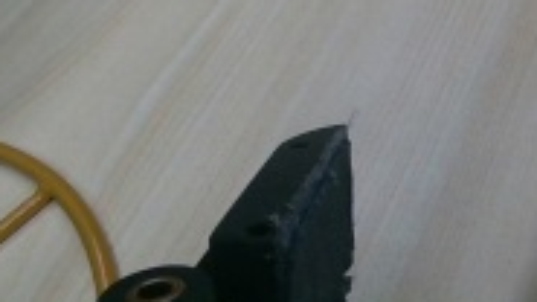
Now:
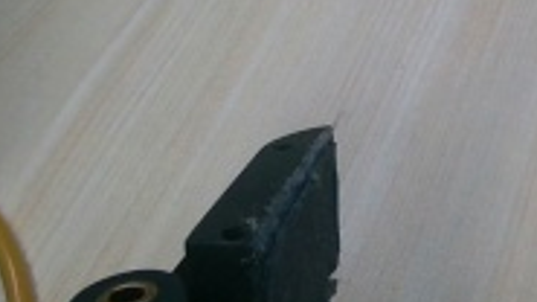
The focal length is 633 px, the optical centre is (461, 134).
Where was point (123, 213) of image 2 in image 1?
[196, 203]
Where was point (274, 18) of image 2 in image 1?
[333, 31]
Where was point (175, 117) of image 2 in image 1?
[243, 117]
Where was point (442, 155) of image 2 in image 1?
[491, 159]
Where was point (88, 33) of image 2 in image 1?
[159, 38]
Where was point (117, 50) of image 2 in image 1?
[187, 55]
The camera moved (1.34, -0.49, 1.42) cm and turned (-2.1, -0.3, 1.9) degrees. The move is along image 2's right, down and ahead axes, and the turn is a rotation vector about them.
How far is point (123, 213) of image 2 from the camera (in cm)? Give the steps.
In image 1: (196, 203)
Lens distortion: small
Without the rotation = (196, 203) rotated by (2.1, 0.3, -1.9) degrees = (203, 188)
Shift in x = 203 - 123 = 80 px
Pixels from centre = 203 - 461 = -258 px
Depth = (focal length * move right - pixels from centre * move ahead) / shift = (633 * 1.34 - (-258) * 1.42) / 80 = (848.22 - (-366.36)) / 80 = 1214.58 / 80 = 15.2 cm
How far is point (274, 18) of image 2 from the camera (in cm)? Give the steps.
In image 1: (333, 31)
Lens distortion: small
Without the rotation = (333, 31) rotated by (2.1, 0.3, -1.9) degrees = (332, 11)
Shift in x = 332 - 274 = 58 px
Pixels from centre = 332 - 461 = -129 px
Depth = (focal length * move right - pixels from centre * move ahead) / shift = (633 * 1.34 - (-129) * 1.42) / 58 = (848.22 - (-183.18)) / 58 = 1031.4 / 58 = 17.8 cm
